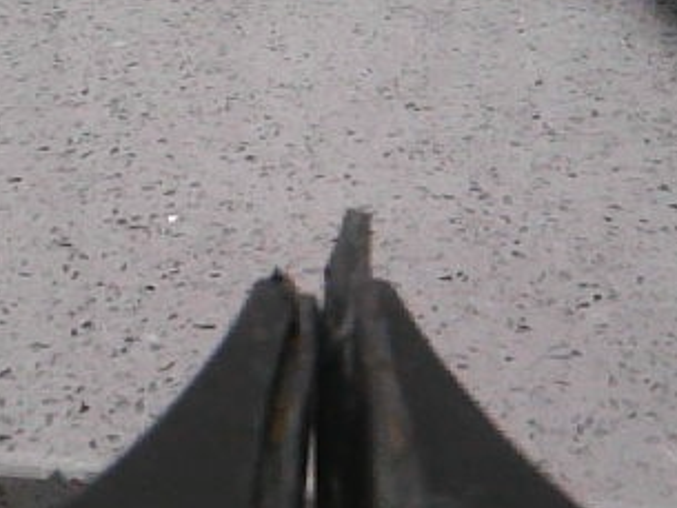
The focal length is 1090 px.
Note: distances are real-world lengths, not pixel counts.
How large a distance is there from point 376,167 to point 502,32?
0.298ft

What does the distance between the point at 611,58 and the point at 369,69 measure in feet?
0.242

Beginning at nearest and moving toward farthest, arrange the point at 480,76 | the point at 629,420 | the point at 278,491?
the point at 278,491 < the point at 629,420 < the point at 480,76

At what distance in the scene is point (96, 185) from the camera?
25.0 cm

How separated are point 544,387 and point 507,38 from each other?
14.8cm

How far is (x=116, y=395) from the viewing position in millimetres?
199

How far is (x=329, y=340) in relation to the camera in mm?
122

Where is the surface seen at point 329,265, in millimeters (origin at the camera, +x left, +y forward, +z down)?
(1, 138, 1)

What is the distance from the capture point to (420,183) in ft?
0.850

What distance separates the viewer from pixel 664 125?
0.288m

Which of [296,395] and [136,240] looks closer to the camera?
[296,395]

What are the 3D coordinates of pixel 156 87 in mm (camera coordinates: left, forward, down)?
(49, 288, -44)

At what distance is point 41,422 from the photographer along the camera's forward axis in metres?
0.193

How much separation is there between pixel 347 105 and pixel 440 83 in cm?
3.1

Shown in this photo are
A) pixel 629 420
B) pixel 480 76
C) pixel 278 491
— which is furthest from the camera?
pixel 480 76

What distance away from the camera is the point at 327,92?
29.2 cm

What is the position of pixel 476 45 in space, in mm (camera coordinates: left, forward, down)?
(-41, 321, -62)

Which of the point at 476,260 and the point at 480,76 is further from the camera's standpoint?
the point at 480,76

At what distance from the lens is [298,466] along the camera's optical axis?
104mm

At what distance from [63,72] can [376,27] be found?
0.095 m

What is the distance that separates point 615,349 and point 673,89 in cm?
11.7

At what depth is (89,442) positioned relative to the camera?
0.190 metres

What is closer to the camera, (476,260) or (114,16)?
(476,260)
